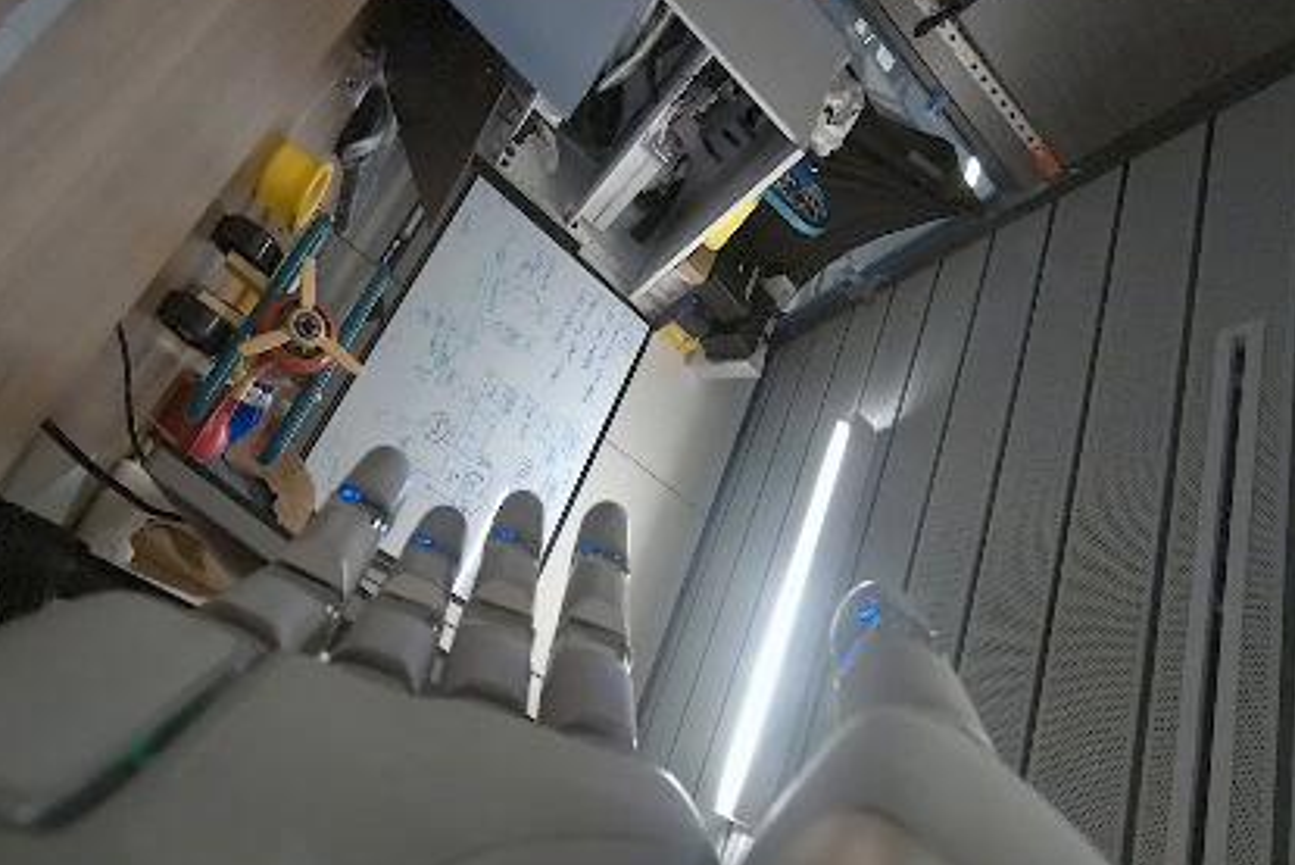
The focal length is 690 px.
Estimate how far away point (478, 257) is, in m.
2.149
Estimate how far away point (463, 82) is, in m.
0.742
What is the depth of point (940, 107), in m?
1.983
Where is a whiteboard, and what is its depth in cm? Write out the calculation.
Pixel: (510, 345)
Endpoints: (384, 334), (587, 456)
Size in the image = sqrt((587 - 384)^2 + (456 - 334)^2) = 237 px
True size ≈ 71.6 cm
Distance from the camera = focal length * true size / size in the image = 690 * 71.6 / 237 = 208.5 cm
